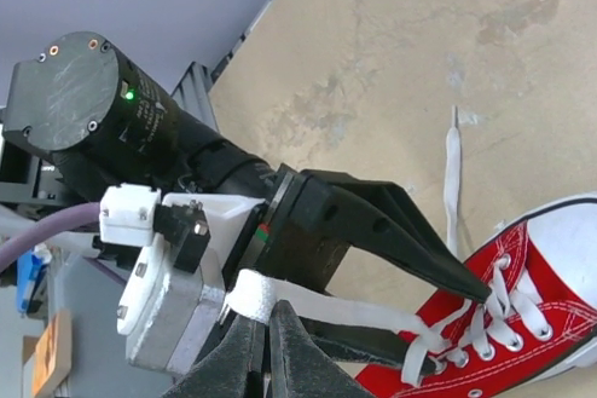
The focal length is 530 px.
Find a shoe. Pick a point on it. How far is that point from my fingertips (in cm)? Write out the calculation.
Where the fingertips would meet: pixel (267, 308), depth ≈ 15.0 cm
Shoe: pixel (574, 266), depth ≈ 26.7 cm
Ahead = object depth − fingertip depth = 26.7 − 15.0 = 11.7 cm
Right of the fingertips ≈ 15.6 cm
Down from the fingertips ≈ -0.9 cm
Distance = √(ahead² + right² + down²) = √(11.7² + 15.6² + (-0.9)²) = 19.5 cm
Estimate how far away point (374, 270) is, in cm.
42.8
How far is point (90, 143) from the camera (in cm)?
22.0
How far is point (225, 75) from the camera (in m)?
0.673
